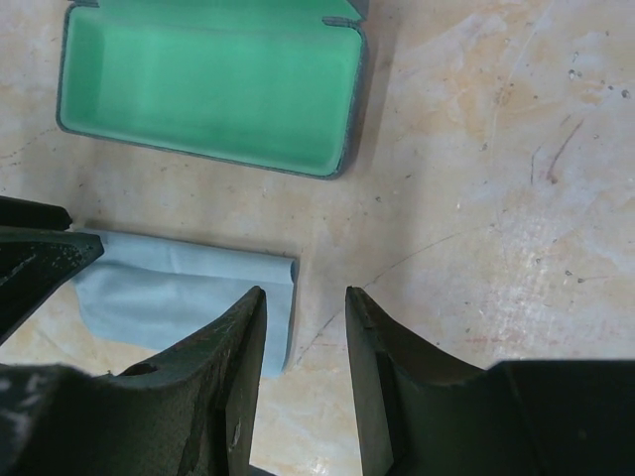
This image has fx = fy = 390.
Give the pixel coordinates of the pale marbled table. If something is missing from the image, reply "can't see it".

(x=476, y=150)

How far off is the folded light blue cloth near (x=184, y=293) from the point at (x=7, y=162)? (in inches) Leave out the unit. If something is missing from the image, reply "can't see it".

5.8

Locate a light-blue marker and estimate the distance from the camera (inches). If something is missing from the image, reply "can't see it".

can't see it

